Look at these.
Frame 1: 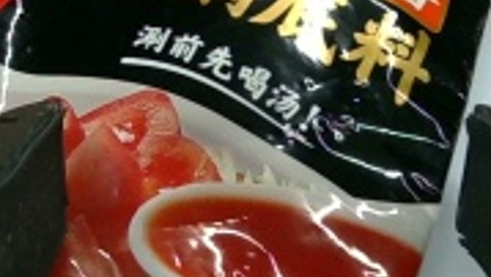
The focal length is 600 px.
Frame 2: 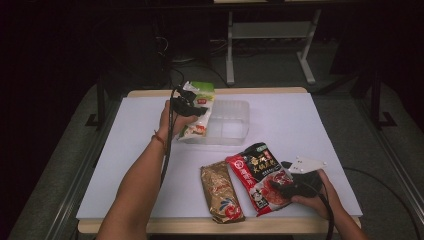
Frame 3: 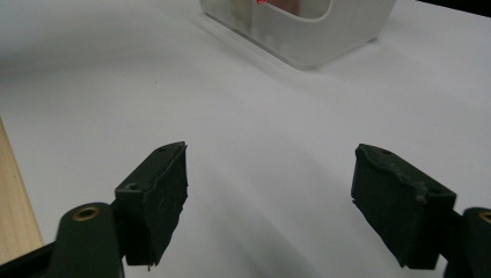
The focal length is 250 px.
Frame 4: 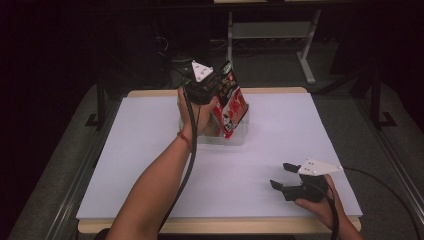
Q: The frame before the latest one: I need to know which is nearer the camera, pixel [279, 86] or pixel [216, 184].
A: pixel [216, 184]
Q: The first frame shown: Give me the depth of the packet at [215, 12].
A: 12.1 cm
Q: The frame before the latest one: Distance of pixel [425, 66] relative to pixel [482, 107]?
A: 6.4 cm
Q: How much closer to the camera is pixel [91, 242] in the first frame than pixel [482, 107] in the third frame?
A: 10.4 cm
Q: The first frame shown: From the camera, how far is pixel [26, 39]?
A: 11.9 cm
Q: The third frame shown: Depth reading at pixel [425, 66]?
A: 24.8 cm
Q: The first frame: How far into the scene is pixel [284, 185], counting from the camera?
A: 11.0 cm
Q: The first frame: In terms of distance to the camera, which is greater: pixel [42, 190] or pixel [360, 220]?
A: pixel [360, 220]
